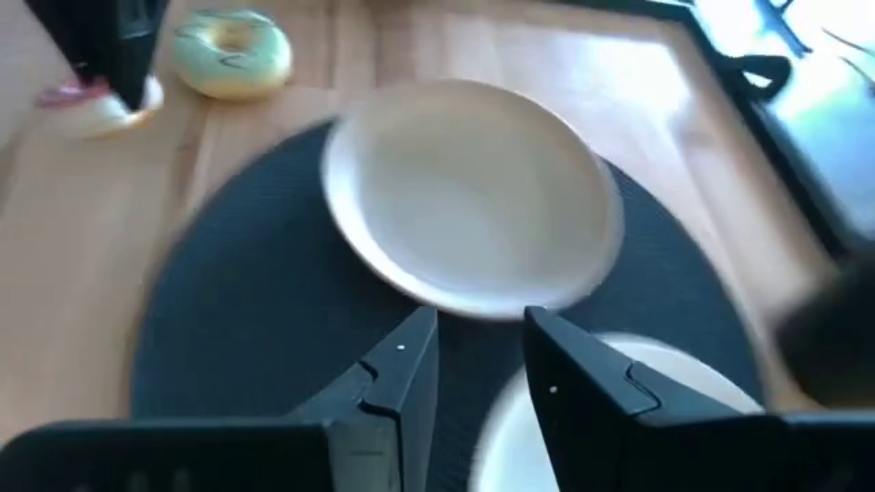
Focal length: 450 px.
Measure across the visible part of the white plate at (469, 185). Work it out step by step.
Physical span ≈ 19.6 cm
Opposite edges: (326, 150), (616, 247)
Span in pixels = sqrt((616 - 326)^2 + (247 - 150)^2) = 306 px
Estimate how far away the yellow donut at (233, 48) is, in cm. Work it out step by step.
Physical span ≈ 8.2 cm
Opposite edges: (174, 54), (291, 54)
Span in pixels = 291 - 174 = 117 px
Distance from the camera = focal length * physical span / span in pixels = 450 * 8.2 / 117 = 31.5 cm
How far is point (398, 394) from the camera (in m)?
0.064
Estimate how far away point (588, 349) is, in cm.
8.0
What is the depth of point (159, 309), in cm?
24.1
